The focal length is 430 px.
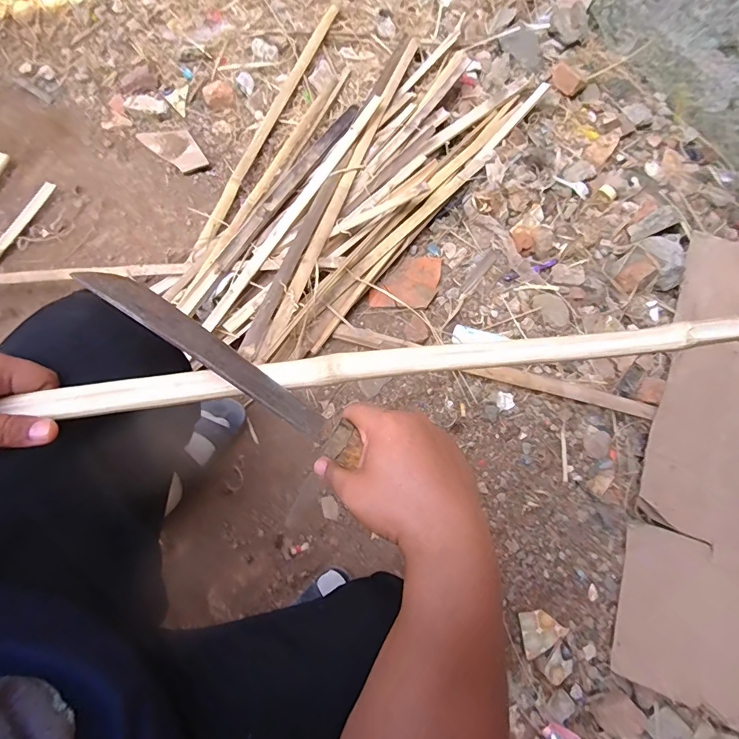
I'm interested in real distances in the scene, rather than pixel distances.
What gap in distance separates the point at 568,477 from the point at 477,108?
2.801ft

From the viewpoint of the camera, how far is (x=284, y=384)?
1.122 feet

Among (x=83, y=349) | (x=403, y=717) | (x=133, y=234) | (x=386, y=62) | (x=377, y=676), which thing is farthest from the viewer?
(x=386, y=62)

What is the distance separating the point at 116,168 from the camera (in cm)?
95.9

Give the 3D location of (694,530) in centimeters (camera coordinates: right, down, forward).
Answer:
(56.8, 28.1, 74.8)

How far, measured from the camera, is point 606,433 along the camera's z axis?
2.702 ft

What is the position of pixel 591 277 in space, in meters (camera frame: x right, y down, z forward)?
(0.479, -0.198, 0.924)

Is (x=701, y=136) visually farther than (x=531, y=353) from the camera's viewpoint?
Yes

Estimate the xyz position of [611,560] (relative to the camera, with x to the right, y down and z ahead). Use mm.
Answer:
(426, 336, 753)

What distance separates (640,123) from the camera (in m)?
1.079

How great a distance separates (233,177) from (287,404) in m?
0.779

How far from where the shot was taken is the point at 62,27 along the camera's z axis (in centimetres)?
106.0

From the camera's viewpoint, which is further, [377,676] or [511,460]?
[511,460]

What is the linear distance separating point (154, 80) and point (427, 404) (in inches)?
38.61

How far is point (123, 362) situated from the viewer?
1.163 ft

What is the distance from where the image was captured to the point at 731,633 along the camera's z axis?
67.3 centimetres

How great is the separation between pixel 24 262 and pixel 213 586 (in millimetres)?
728

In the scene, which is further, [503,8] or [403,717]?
[503,8]

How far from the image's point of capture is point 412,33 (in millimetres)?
1088

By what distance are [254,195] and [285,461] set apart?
52.8cm

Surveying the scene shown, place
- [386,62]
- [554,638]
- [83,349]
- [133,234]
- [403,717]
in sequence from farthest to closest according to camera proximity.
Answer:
[386,62] → [133,234] → [554,638] → [83,349] → [403,717]

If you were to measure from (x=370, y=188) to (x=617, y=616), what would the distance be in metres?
0.913

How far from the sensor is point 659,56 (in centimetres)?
108.9
